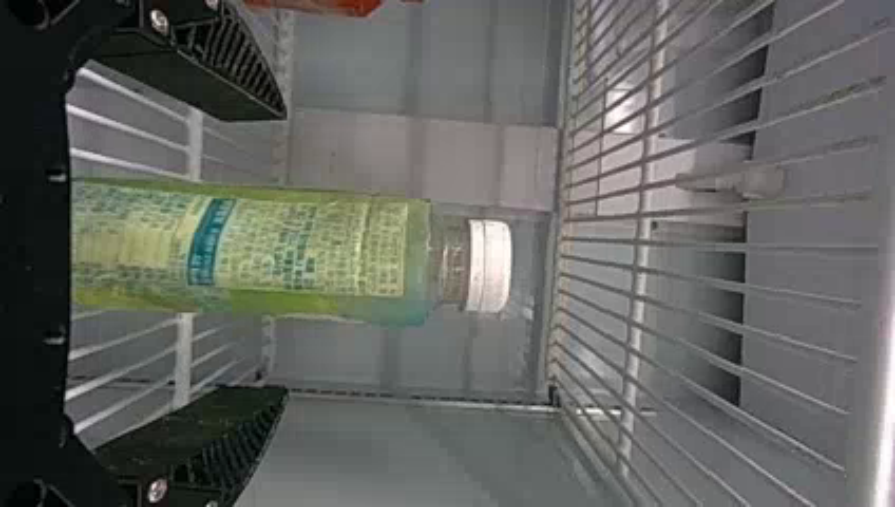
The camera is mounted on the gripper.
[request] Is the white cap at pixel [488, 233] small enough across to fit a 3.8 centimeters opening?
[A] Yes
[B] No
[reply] A
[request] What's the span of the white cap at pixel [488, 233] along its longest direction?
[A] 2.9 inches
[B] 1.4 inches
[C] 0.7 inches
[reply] B
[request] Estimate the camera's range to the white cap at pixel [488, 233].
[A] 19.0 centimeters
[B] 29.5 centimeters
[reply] A
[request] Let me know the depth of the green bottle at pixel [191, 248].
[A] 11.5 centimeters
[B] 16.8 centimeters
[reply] B
